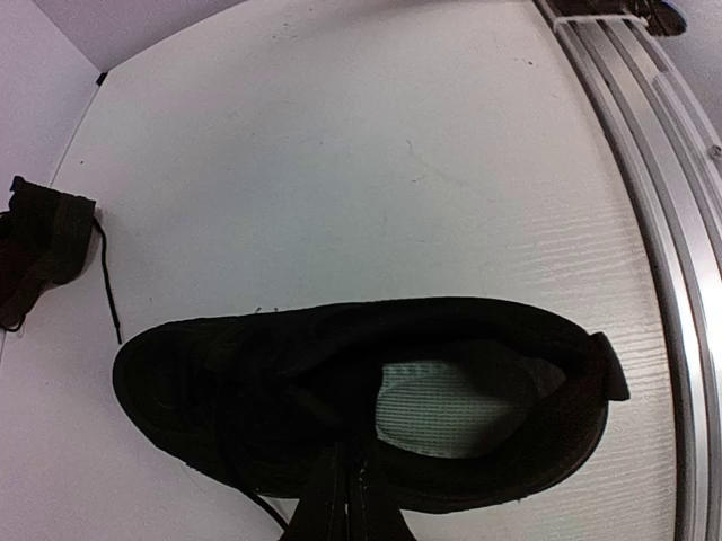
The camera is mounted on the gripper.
Query: Out of the spot at pixel x=230, y=290 and the spot at pixel x=208, y=408, which is closer in?
Result: The spot at pixel x=208, y=408.
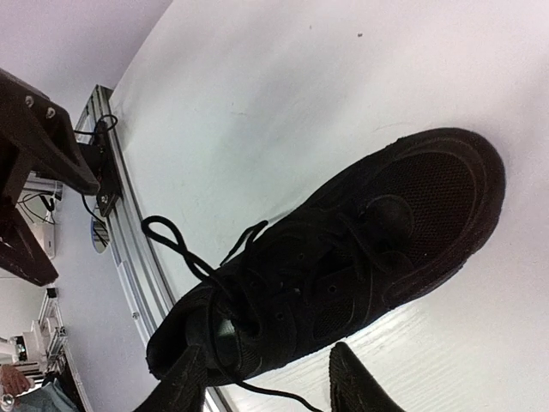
Query: Out of the spot at pixel x=336, y=235 and the spot at pixel x=218, y=120, which is closer in?
Result: The spot at pixel x=336, y=235.
